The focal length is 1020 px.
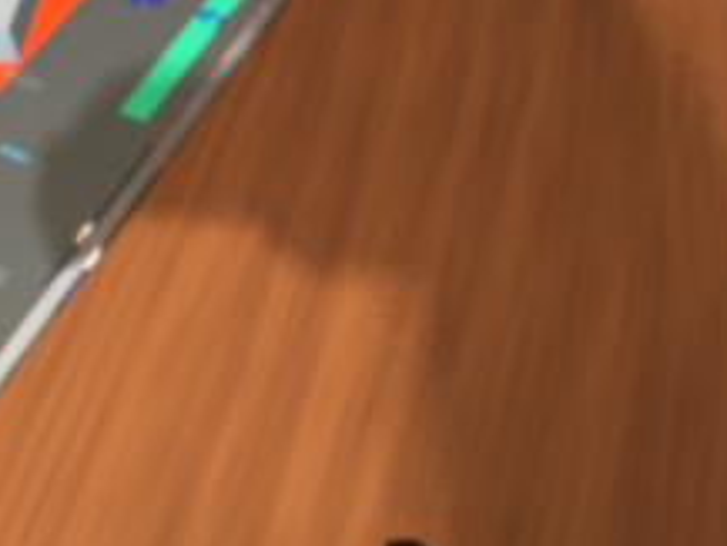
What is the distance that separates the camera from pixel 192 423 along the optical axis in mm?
268

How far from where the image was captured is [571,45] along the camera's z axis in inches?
13.77

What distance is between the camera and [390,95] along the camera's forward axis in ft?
1.10

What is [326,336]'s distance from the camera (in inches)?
11.19

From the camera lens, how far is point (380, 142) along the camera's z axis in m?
0.32

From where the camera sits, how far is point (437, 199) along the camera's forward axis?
0.31 metres
